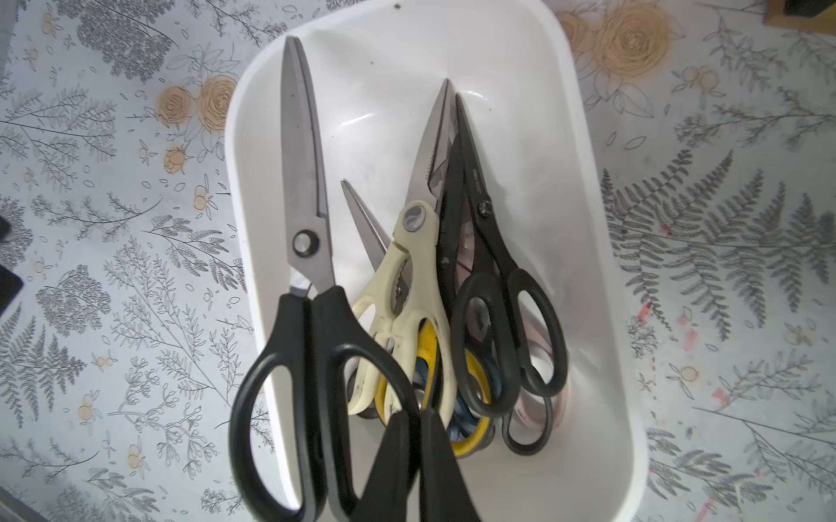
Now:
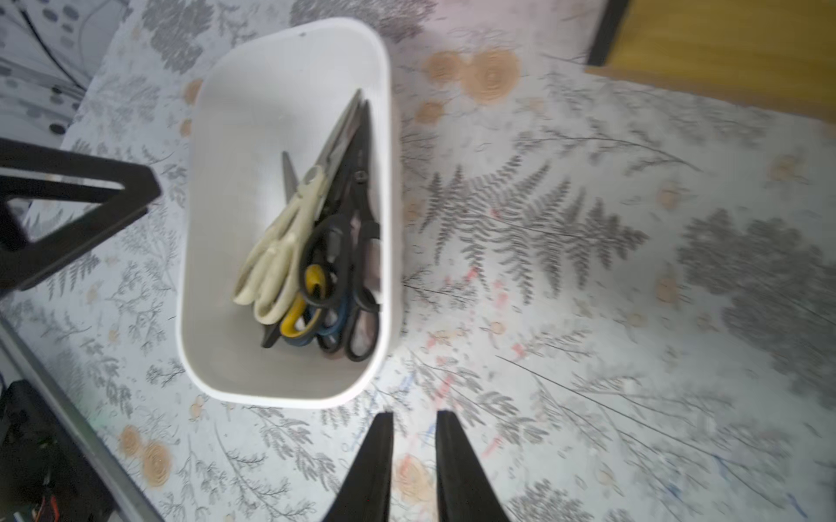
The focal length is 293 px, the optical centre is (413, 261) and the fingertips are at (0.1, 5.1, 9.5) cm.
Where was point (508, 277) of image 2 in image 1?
[695, 309]
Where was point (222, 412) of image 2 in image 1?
out of view
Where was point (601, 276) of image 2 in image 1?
[818, 293]
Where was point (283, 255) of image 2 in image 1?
[410, 343]
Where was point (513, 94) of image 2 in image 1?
[667, 65]
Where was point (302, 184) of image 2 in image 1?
[401, 230]
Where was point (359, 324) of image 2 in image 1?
[515, 405]
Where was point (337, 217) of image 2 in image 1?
[481, 278]
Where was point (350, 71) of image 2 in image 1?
[451, 54]
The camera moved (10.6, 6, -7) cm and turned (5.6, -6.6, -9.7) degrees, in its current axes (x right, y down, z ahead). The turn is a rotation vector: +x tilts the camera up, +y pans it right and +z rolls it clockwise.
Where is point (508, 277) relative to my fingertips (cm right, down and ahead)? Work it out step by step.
In image 1: (695, 309)
Lens distortion: small
Without the rotation = (695, 309) rotated by (-5.6, 6.6, 9.7) degrees = (762, 406)
Disparity in x = 762 − 508 = 254 px
Pixels from centre = 762 − 413 = 349 px
Depth = (focal length × move right − pixels from centre × move ahead) ÷ disparity = (293 × 10.6 − 349 × (-7)) ÷ 254 = (3105.8 − (-2443)) ÷ 254 = 5548.8 ÷ 254 = 21.8 cm
Right of the camera = (x − centre x) × depth ÷ focal length = (508 − 413) × 21.8 ÷ 293 = 7.1 cm
Down from the camera = (y − centre y) × depth ÷ focal length = (277 − 261) × 21.8 ÷ 293 = 1.2 cm
Offset = (right, down, depth) − fingertips = (7.1, 1.2, 21.8) − (0.1, 5.1, 9.5) = (7.0, -3.9, 12.3) cm
Would closing now pinch that exact spot? no
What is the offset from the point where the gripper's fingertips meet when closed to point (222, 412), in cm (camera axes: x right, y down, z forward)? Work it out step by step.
In image 1: out of view, so can't triangulate
Depth ≈ 27.0 cm
Right of the camera ≈ -17.6 cm
Down from the camera ≈ 13.1 cm
Offset = (right, down, depth) − fingertips = (-17.6, 13.1, 27.0) − (0.1, 5.1, 9.5) = (-17.7, 8.0, 17.5) cm
Would closing now pinch that exact spot? no
